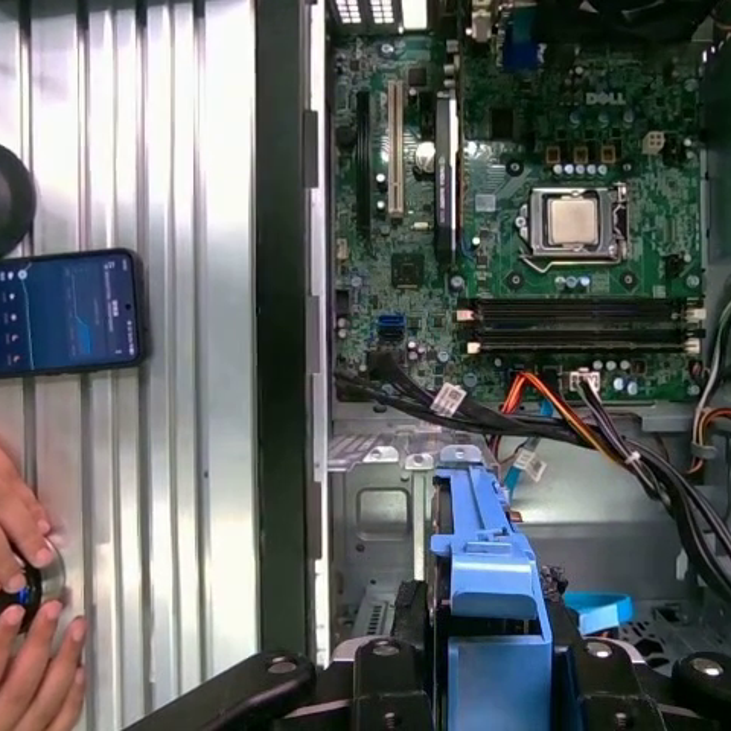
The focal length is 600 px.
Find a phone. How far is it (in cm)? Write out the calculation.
Position in the image: (63, 312)
Edges: (42, 257), (54, 374)
Apparent size = sqrt((54 - 42)**2 + (374 - 257)**2) = 118 px
True size ~ 7.8 cm
Distance = focal length * true size / apparent size = 600 * 7.8 / 118 = 39.7 cm
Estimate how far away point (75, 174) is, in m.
0.410
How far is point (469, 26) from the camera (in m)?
0.379
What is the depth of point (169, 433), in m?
0.412
